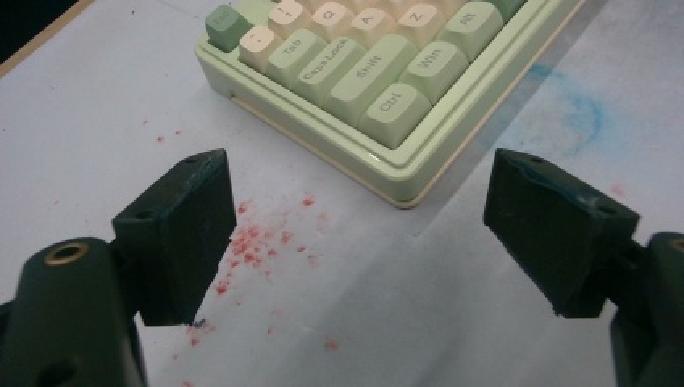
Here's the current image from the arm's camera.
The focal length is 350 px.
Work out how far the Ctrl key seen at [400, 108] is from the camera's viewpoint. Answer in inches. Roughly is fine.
About 5 inches.
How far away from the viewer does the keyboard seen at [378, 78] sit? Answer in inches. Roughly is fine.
Its depth is about 5 inches.
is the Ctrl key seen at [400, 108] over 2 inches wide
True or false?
False
